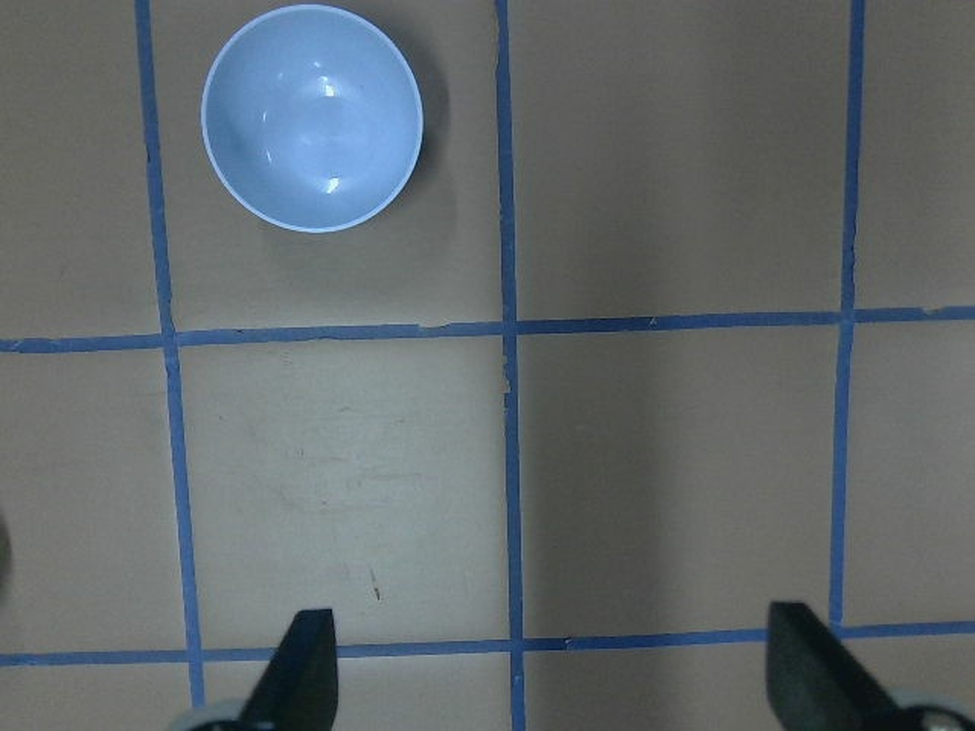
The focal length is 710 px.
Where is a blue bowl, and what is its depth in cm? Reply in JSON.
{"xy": [313, 110], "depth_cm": 47.4}
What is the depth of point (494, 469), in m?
0.52
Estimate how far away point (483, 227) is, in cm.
49.5
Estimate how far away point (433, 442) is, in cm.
51.3
